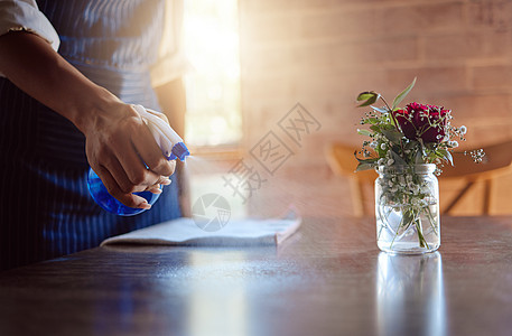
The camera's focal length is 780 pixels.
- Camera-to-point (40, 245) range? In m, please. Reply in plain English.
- 1.30 m.
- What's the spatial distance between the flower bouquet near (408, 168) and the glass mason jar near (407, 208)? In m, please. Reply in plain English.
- Looks like 0.06 m.
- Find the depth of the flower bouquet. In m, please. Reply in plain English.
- I'd estimate 1.10 m.
